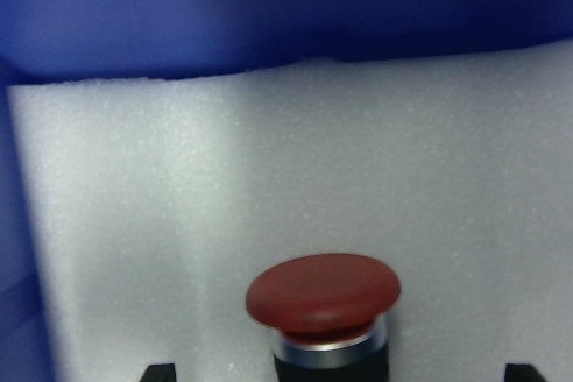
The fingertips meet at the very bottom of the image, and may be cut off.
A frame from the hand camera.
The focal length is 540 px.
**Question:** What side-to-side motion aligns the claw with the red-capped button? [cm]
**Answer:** left 0.6 cm

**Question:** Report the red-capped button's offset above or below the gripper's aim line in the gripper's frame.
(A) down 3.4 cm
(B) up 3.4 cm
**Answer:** (B)

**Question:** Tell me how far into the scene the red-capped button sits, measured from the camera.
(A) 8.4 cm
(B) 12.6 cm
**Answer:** (B)

